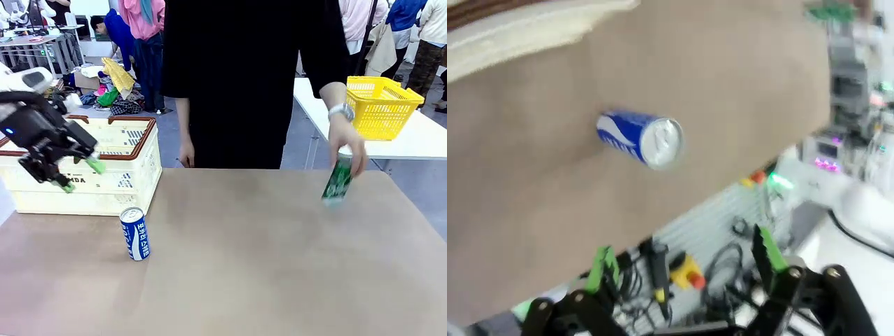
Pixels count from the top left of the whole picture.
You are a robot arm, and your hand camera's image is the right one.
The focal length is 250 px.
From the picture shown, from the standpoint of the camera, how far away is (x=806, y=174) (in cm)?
76.0

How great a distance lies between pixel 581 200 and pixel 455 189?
0.188 meters

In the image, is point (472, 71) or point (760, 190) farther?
point (760, 190)

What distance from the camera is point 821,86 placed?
702mm

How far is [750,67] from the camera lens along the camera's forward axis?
48.4cm

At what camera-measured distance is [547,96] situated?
29.0cm

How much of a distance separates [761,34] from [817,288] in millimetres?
546

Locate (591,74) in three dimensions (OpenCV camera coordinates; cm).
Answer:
(-10.7, -13.1, 31.5)

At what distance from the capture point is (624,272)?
0.581m

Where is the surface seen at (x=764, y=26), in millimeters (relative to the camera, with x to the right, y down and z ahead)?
(209, -326, 478)

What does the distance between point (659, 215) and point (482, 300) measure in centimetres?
35.0

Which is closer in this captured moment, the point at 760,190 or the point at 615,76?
the point at 615,76

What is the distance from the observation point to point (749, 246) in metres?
0.903

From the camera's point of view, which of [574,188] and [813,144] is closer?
[574,188]

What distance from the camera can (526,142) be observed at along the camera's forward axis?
29.0 centimetres

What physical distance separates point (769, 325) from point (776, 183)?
0.830m

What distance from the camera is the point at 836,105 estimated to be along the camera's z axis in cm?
206.7

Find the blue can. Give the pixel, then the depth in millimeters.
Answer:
[640, 139], 239 millimeters
